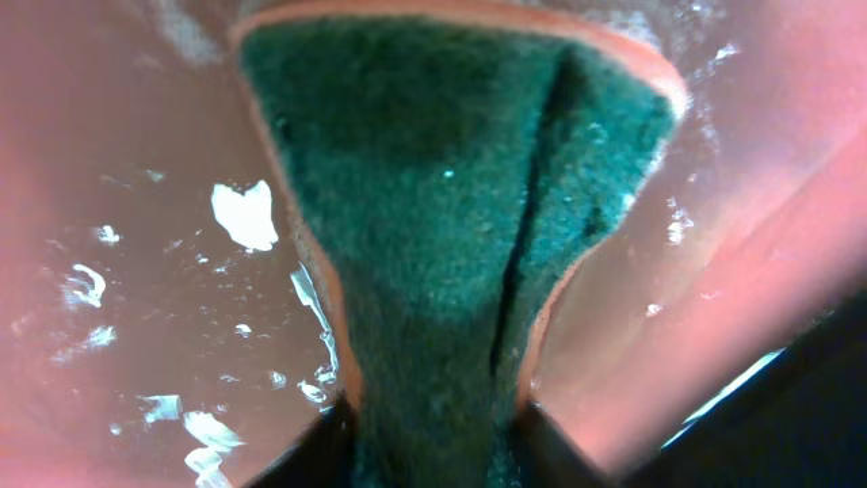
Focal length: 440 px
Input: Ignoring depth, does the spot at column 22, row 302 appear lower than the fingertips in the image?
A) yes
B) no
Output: B)
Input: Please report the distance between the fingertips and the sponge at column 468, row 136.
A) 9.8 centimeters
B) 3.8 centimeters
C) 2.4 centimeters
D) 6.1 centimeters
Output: D)
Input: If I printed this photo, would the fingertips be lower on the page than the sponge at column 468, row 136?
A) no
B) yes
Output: B)
